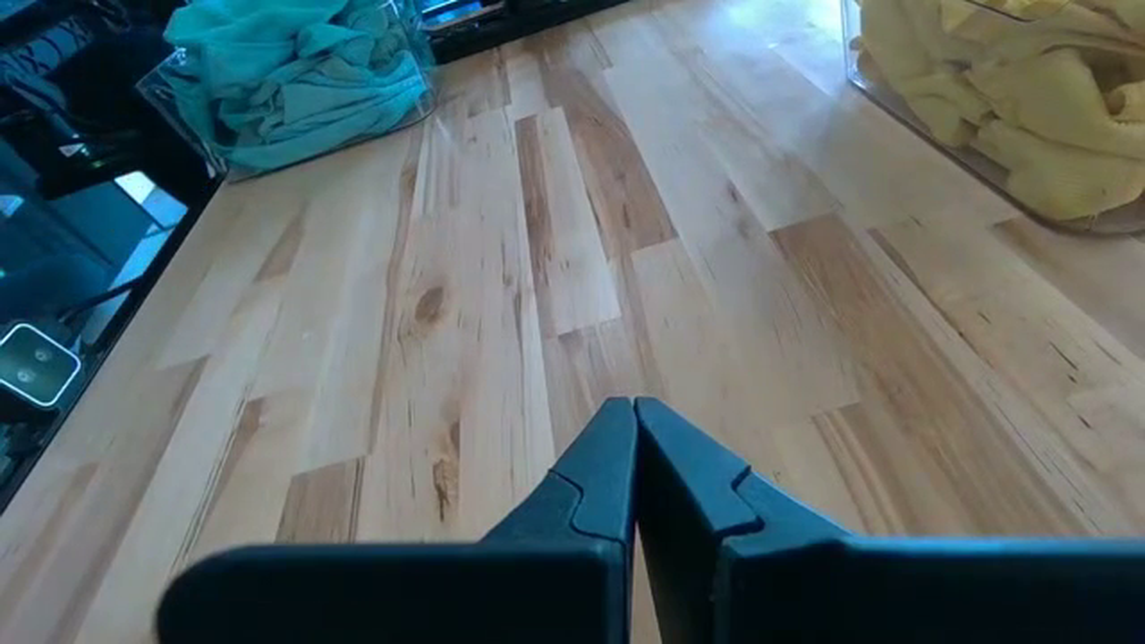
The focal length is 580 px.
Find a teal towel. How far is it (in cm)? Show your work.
Position in the image: (296, 79)
Edge pixels: (172, 85), (426, 85)
Size in pixels = 426 - 172 = 254 px
Physical size: about 22.5 cm
Depth = focal length * physical size / size in pixels = 580 * 22.5 / 254 = 51.4 cm
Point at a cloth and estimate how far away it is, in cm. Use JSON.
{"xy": [1020, 86], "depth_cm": 25.0}
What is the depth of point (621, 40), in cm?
57.9
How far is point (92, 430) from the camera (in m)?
0.35
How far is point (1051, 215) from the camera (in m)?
0.26
